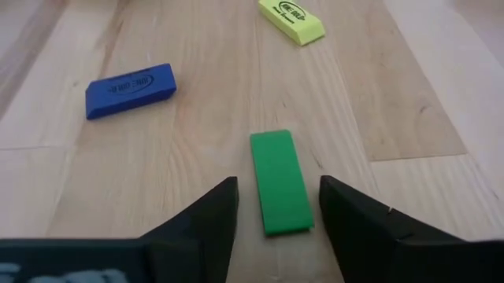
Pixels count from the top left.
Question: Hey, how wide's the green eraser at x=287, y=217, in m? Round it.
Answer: 0.02 metres

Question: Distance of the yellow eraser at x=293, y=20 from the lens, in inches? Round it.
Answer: 6 inches

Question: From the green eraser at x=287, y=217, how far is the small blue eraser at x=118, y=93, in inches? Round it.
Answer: 4 inches

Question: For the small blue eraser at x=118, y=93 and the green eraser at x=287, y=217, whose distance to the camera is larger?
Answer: The small blue eraser

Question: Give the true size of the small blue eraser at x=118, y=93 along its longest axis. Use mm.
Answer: 47 millimetres

